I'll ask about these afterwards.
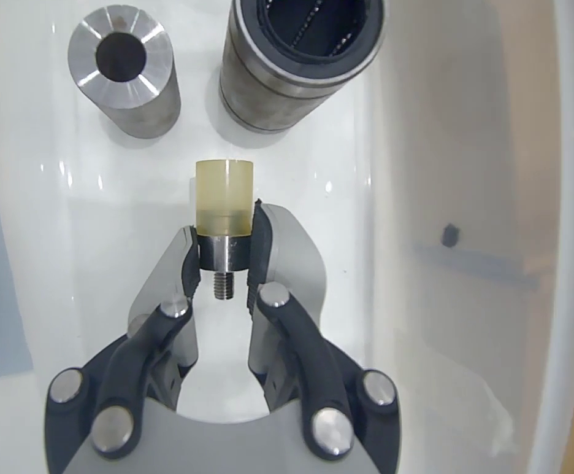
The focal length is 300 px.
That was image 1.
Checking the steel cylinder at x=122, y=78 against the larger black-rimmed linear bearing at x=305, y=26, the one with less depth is the steel cylinder.
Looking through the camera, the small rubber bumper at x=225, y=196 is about 0.113 m away.
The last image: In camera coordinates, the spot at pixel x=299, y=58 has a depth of 0.091 m.
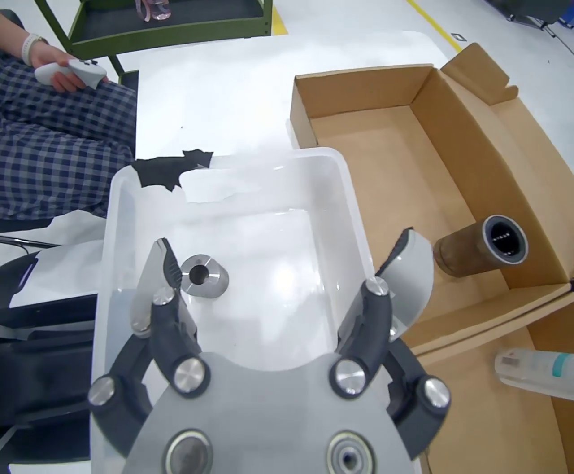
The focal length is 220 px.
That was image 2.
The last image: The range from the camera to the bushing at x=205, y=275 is 0.200 m.
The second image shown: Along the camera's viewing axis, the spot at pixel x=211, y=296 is 0.210 m out.
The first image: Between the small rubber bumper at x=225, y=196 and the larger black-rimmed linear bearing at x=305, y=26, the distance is 0.079 m.
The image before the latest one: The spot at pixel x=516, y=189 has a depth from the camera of 0.111 m.
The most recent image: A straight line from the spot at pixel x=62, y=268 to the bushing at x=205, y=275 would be 0.491 m long.
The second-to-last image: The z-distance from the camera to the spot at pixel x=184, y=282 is 0.096 m.
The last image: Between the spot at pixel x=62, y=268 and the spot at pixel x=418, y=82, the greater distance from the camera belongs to the spot at pixel x=62, y=268.
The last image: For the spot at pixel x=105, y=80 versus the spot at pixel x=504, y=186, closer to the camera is the spot at pixel x=504, y=186.
